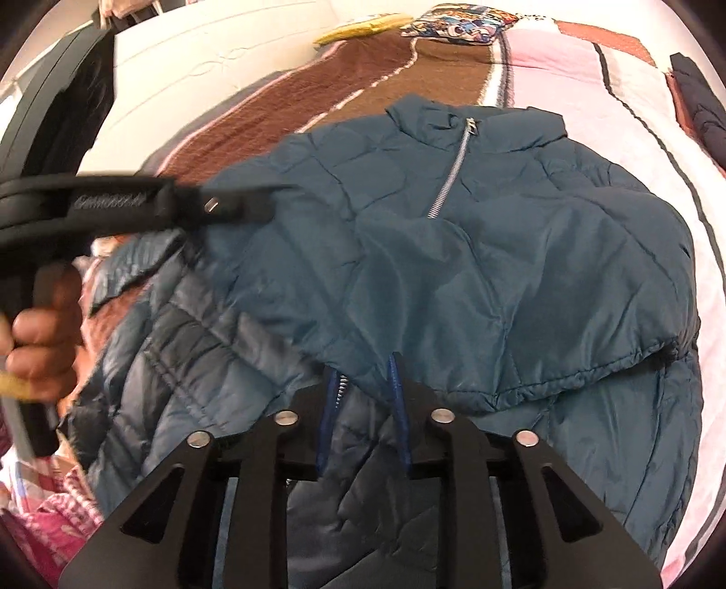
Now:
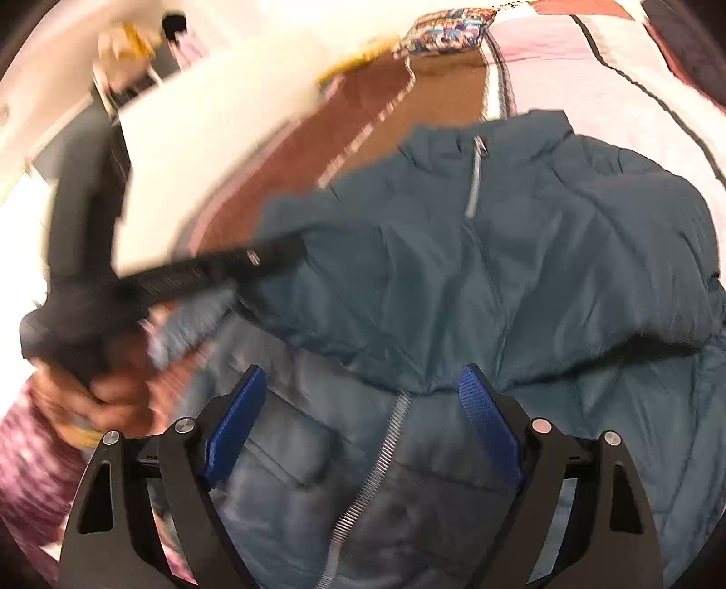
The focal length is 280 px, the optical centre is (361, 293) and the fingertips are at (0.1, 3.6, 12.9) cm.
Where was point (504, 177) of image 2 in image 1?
[491, 159]
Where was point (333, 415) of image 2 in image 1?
[280, 374]
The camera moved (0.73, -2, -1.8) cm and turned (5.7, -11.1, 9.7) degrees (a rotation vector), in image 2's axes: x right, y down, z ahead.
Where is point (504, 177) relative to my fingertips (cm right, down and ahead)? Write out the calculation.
Same point in image 1: (491, 159)
Lens distortion: too large to triangulate
Depth ≈ 25.5 cm
Right of the camera ≈ 15.5 cm
Down from the camera ≈ -12.6 cm
From the fingertips = (right, down, depth) − fingertips = (15.5, -12.6, 25.5) − (0.1, 3.6, 12.9) = (15.4, -16.2, 12.6) cm
Between the fingers? no
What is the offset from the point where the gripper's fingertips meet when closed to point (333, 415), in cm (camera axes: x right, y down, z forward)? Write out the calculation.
Same point in image 1: (280, 374)
Lens distortion: too large to triangulate
Depth ≈ 18.7 cm
Right of the camera ≈ -2.1 cm
Down from the camera ≈ 8.8 cm
From the fingertips = (right, down, depth) − fingertips = (-2.1, 8.8, 18.7) − (0.1, 3.6, 12.9) = (-2.2, 5.2, 5.8) cm
Between the fingers? no
